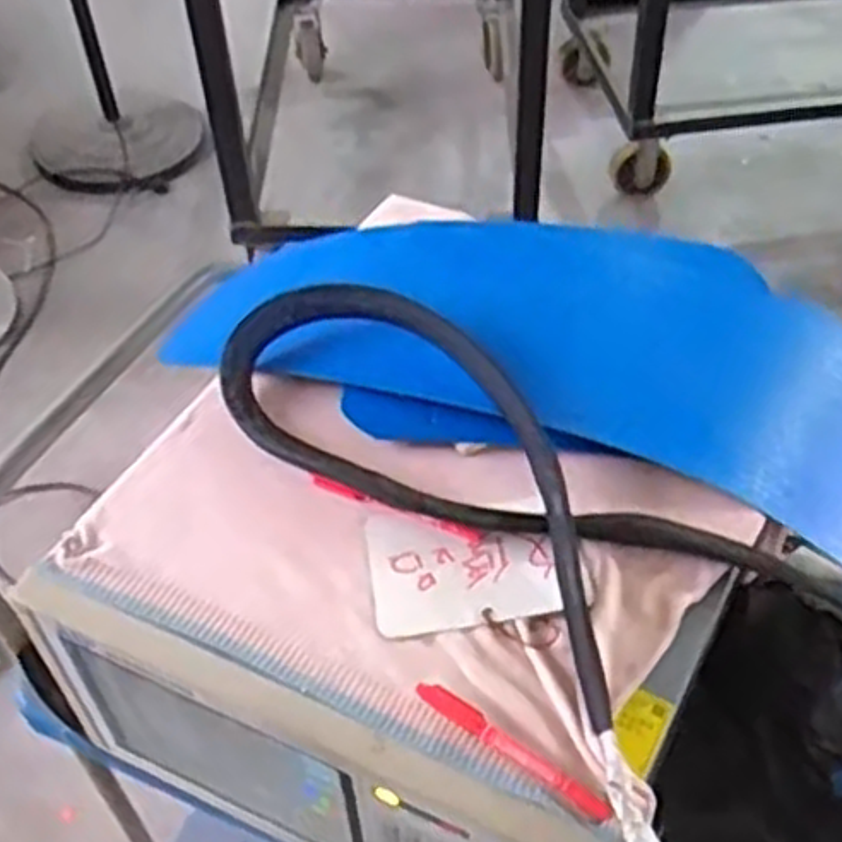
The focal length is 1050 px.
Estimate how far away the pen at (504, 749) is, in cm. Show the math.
Edge pixels: (419, 685), (610, 818)
Physical span across the line of sight ≈ 14.1 cm
Span in the image = √((610 - 419)² + (818 - 685)²) = 233 px
Depth = focal length × physical span / span in the image = 1050 × 14.1 / 233 = 63.5 cm
